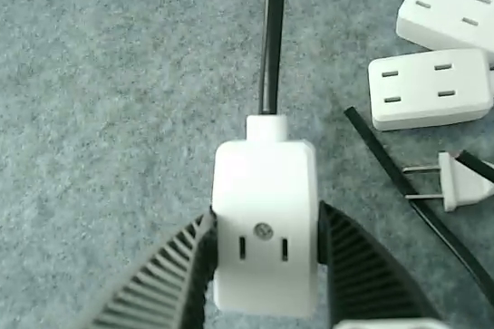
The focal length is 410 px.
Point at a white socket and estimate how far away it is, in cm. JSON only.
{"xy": [265, 176], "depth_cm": 12.2}
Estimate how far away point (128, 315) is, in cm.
8.3
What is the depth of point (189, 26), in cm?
25.1
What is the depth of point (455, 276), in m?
0.169
